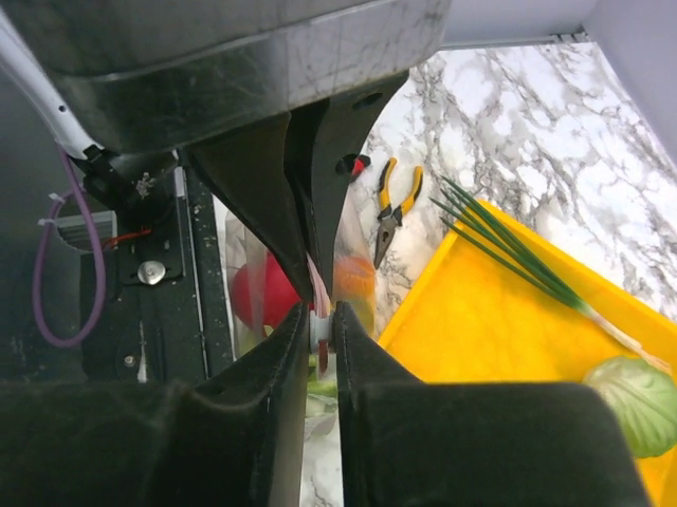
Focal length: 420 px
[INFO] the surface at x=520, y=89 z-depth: 68 cm
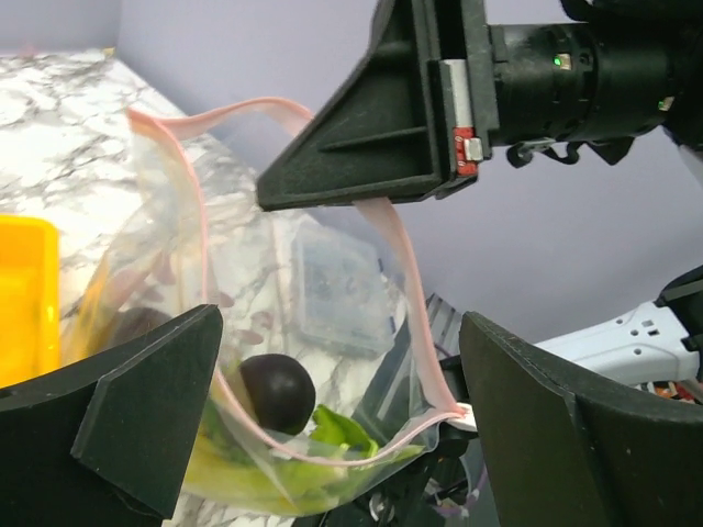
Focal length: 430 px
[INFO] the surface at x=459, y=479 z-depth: 53 cm
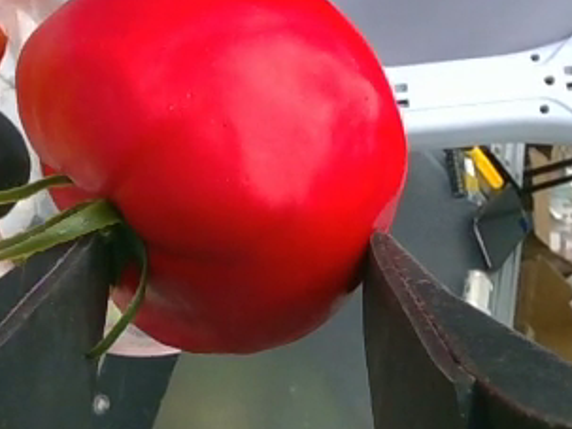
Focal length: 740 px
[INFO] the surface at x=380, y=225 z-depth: 14 cm
